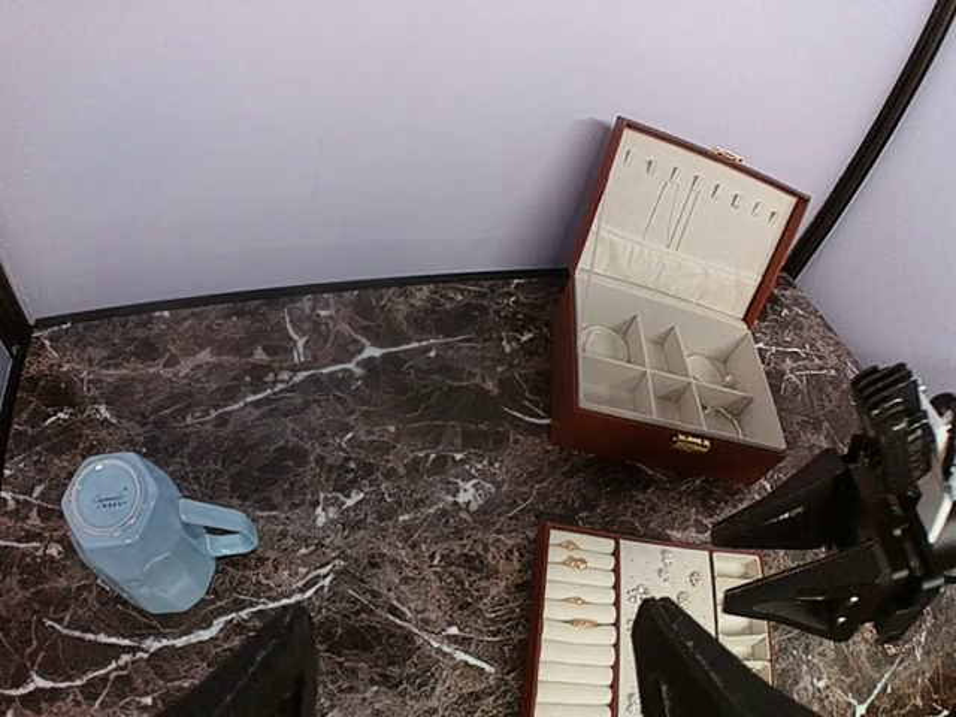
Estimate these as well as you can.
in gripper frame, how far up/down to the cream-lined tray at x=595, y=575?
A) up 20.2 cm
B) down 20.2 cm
B) down 20.2 cm
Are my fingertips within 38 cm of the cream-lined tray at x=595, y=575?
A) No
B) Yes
B) Yes
